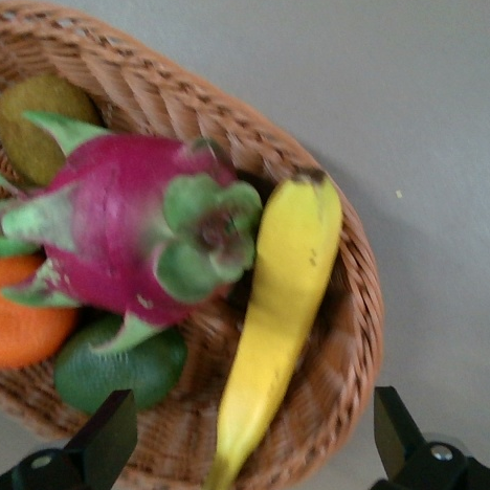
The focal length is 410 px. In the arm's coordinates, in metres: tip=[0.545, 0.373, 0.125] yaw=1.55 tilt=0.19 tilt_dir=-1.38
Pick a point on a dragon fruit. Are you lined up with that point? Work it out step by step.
Dragon fruit: at (146, 221)
Spot straight below the gripper: (282, 340)
Gap right in the picture ≈ -0.046 m
Gap up in the picture ≈ 0.071 m
Picture right, in the arm's axes = (cos(yaw), sin(yaw)) = (cos(1.55), sin(1.55)) = (0.021, 1.000)
Picture up, in the arm's axes = (-sin(yaw), cos(yaw)) = (-1.000, 0.021)
Move = gap right * picture right + gap up * picture up = -0.046 * (0.021, 1.000) + 0.071 * (-1.000, 0.021) = (-0.072, -0.045) m
Target = tip + move = (0.545, 0.373) + (-0.072, -0.045) = (0.473, 0.328) m
Distance to move = sqrt((-0.072)^2 + (-0.045)^2) = 0.085 m
Lined up (within 0.02 m)? 0.085 >= 0.02, so no
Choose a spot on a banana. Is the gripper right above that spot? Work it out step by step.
Banana: at (302, 217)
Spot straight below the gripper: (282, 340)
Gap right in the picture ≈ 0.016 m
Gap up in the picture ≈ 0.072 m
Picture right, in the arm's axes = (cos(yaw), sin(yaw)) = (cos(1.55), sin(1.55)) = (0.021, 1.000)
Picture up, in the arm's axes = (-sin(yaw), cos(yaw)) = (-1.000, 0.021)
Move = gap right * picture right + gap up * picture up = 0.016 * (0.021, 1.000) + 0.072 * (-1.000, 0.021) = (-0.072, 0.018) m
Target = tip + move = (0.545, 0.373) + (-0.072, 0.018) = (0.473, 0.391) m
Distance to move = sqrt((-0.072)^2 + 0.018^2) = 0.074 m
Lined up (within 0.02 m)? 0.074 >= 0.02, so no
